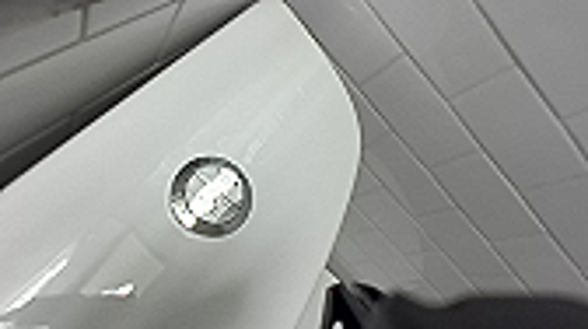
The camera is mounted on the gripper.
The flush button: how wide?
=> 5.8 cm
